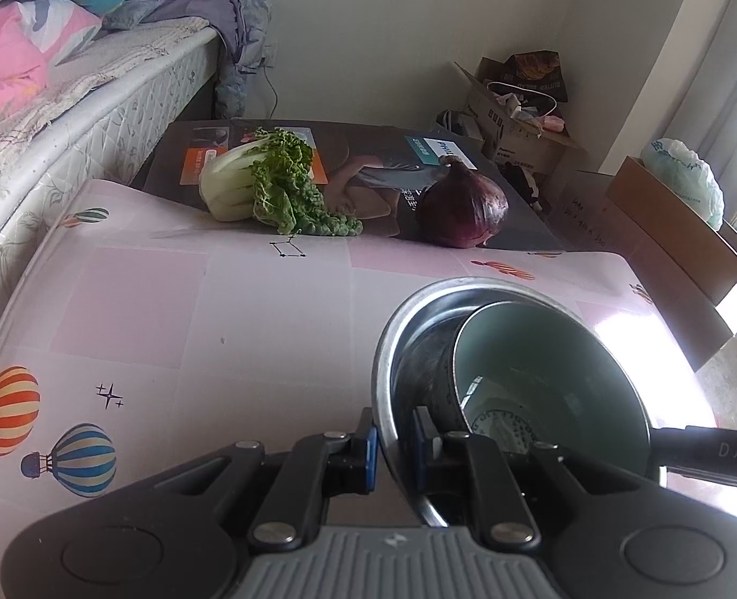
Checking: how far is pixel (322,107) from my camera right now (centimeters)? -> Depth: 152.6cm.
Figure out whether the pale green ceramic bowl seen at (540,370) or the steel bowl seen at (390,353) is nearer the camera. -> The nearer one is the steel bowl.
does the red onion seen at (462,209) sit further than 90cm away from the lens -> No.
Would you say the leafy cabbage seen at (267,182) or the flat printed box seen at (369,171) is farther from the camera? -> Looks like the flat printed box.
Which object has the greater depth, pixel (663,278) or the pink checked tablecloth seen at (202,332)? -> The more distant is pixel (663,278).
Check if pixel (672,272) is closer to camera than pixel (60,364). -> No.
